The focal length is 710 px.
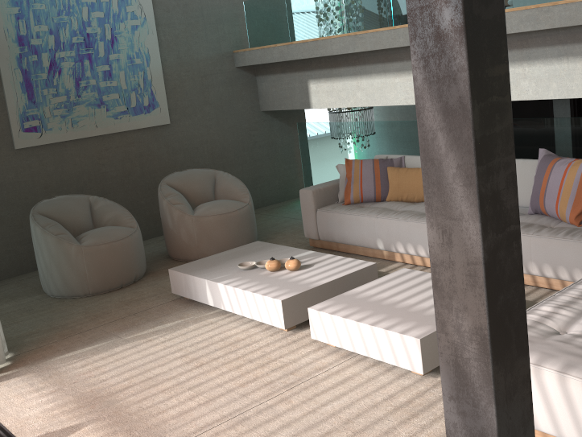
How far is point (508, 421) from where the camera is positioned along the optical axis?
4.37 ft

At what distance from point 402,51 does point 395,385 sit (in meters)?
4.00

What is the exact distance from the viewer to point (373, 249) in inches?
241

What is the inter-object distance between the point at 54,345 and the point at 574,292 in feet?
11.4

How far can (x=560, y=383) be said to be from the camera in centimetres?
287

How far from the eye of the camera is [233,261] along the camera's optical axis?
5722mm

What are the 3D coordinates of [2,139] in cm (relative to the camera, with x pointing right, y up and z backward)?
(-278, 76, -692)

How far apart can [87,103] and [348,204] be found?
2972 mm

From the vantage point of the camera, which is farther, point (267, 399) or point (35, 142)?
point (35, 142)

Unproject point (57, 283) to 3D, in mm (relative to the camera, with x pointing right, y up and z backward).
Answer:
(-1969, -546, -6129)

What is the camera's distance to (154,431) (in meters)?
3.68

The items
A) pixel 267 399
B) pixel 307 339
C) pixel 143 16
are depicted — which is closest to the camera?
pixel 267 399

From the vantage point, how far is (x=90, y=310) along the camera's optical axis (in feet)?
18.9

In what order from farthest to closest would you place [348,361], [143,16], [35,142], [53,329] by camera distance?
[143,16]
[35,142]
[53,329]
[348,361]

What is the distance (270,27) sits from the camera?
820cm

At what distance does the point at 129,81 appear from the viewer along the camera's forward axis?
7.66m

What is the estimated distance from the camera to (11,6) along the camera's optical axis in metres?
6.82

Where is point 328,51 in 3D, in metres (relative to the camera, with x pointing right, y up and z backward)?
(0.39, 1.73, -7.24)

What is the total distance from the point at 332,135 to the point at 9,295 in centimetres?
410

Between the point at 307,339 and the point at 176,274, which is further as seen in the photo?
the point at 176,274

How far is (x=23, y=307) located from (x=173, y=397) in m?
2.59

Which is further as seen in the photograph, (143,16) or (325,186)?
(143,16)

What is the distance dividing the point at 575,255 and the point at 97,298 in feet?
12.5
